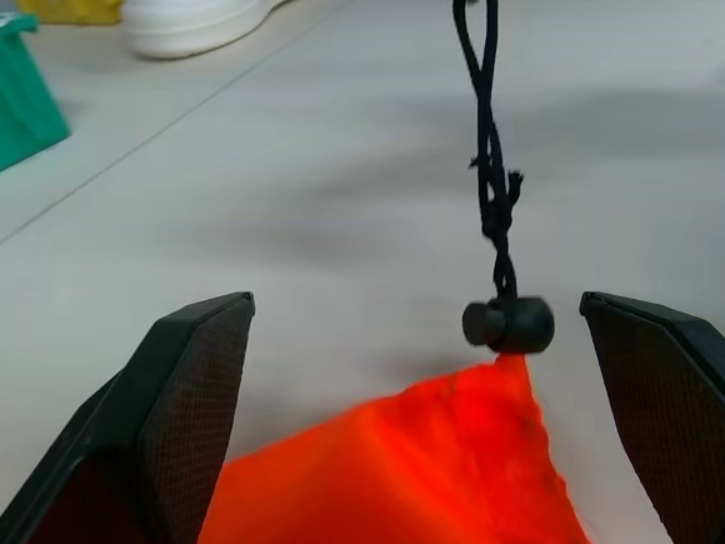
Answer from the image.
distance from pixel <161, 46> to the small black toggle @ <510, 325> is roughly 42.6 centimetres
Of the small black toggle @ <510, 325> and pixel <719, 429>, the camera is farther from the small black toggle @ <510, 325>.
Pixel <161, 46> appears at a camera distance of 42.2 centimetres.
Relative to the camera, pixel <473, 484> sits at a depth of 11.7 centimetres.
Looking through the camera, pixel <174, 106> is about 36.0 centimetres away.
